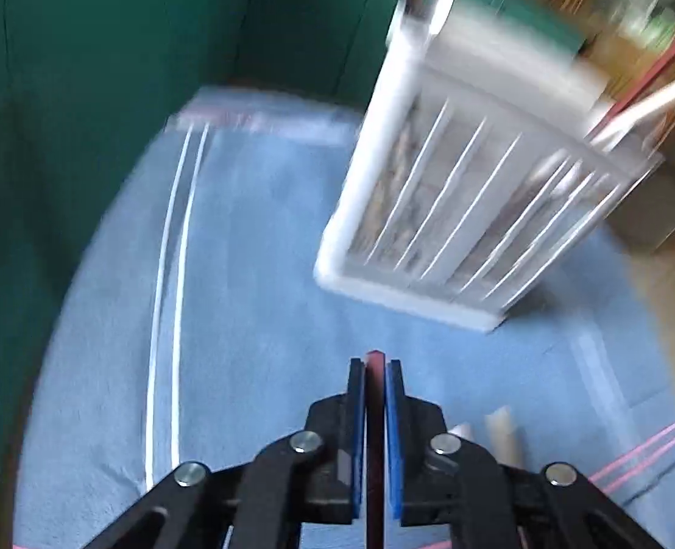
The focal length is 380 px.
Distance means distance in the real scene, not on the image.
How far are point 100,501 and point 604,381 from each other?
1.150 feet

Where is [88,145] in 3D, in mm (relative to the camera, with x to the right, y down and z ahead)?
(-462, -232, 547)

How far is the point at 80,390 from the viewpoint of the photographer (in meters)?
0.147

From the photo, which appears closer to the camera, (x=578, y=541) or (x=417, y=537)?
(x=578, y=541)

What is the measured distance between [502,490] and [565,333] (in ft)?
0.844

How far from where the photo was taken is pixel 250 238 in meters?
0.237

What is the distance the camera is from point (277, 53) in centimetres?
124.9

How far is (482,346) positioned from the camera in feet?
0.768

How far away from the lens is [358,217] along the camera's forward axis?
18.4 centimetres

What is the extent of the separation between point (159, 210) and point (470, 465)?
23.5cm

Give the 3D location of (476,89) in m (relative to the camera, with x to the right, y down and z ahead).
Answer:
(0.048, -0.066, 0.115)

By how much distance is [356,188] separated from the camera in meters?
0.175

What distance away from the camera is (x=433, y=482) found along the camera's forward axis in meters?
0.069

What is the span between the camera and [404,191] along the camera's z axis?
16.2 cm

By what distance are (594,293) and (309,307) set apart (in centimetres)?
28.6

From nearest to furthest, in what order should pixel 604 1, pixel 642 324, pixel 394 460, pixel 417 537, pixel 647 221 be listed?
pixel 394 460, pixel 417 537, pixel 642 324, pixel 604 1, pixel 647 221

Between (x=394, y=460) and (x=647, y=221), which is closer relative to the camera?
(x=394, y=460)

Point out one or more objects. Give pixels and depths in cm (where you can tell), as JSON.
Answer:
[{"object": "thin dark red chopstick", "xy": [373, 529]}, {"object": "white slotted utensil holder", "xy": [465, 192], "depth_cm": 15.2}]
